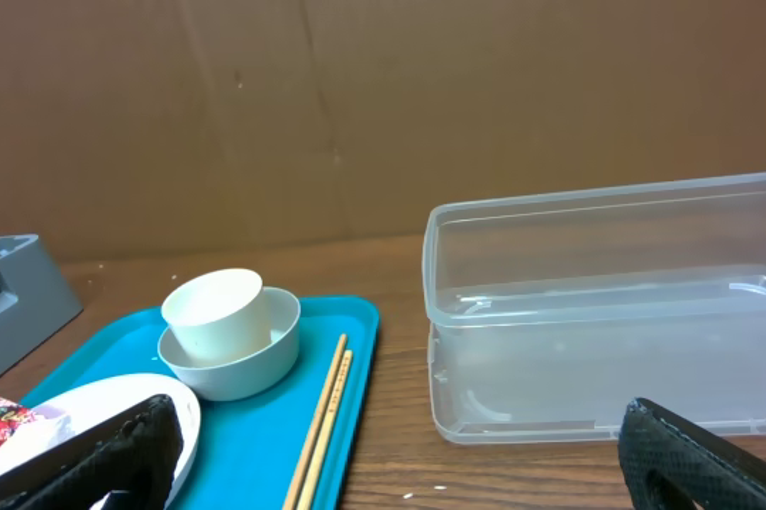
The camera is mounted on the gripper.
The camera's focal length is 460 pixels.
Input: A crop window starts centred on the image; to move it farther from the cup, should it slide left or right?
A. right
B. left
Output: A. right
Input: Imagine wiping the image blank with a sideways stroke beginning at the left border. Does the cup vanish ahead of the centre point?
A. no
B. yes
Output: B. yes
